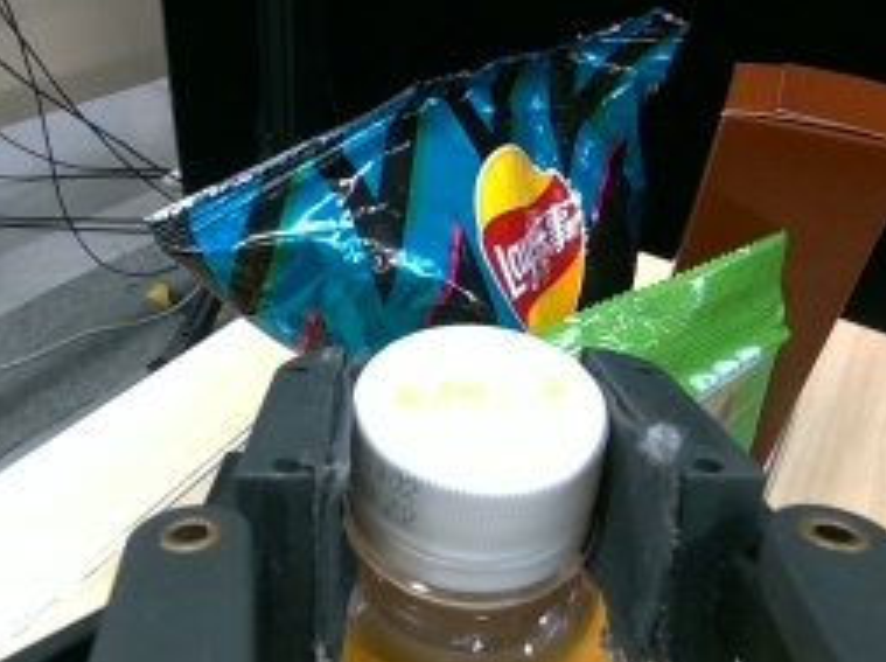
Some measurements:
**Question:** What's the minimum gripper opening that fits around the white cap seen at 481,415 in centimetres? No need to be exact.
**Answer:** 3

